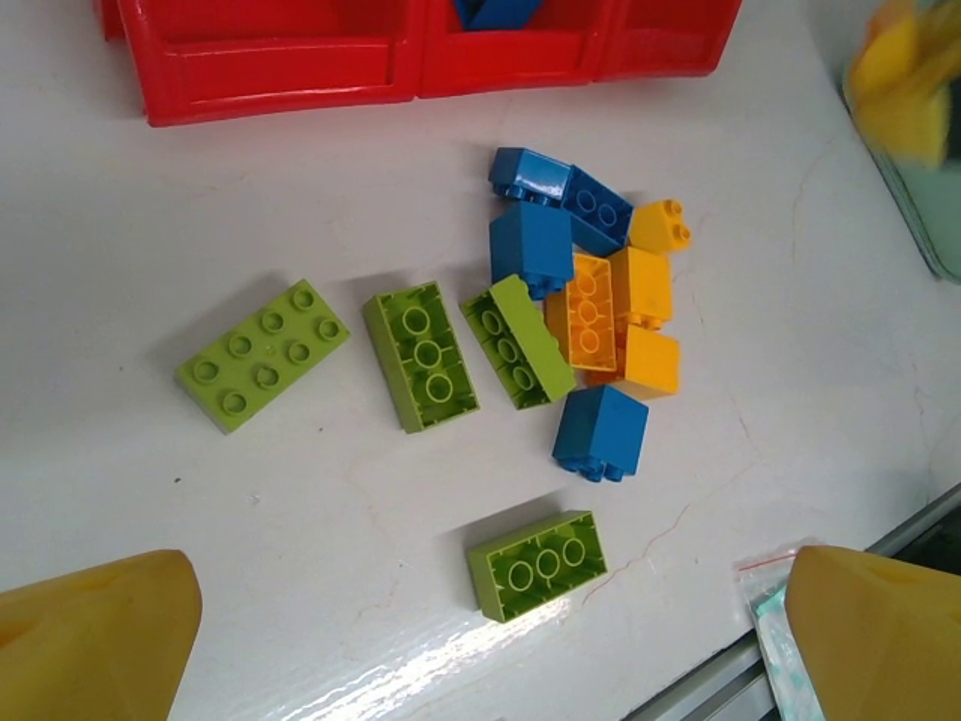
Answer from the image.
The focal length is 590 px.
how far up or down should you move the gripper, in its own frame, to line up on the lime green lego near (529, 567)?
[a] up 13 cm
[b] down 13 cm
[b]
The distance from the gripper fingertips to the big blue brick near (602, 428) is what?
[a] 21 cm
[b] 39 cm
[a]
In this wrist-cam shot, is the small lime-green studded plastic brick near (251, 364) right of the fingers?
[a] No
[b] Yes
[a]
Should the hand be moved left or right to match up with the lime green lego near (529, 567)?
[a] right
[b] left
[a]
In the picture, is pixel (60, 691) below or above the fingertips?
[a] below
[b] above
[a]
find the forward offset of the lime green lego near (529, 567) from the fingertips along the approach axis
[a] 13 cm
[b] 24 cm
[a]
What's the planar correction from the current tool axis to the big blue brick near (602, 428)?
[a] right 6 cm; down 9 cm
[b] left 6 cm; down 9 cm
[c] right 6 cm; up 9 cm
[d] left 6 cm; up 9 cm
[a]
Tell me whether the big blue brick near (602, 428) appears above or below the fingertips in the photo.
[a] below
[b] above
[b]
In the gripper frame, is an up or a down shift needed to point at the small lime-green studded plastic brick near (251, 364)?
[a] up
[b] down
[b]
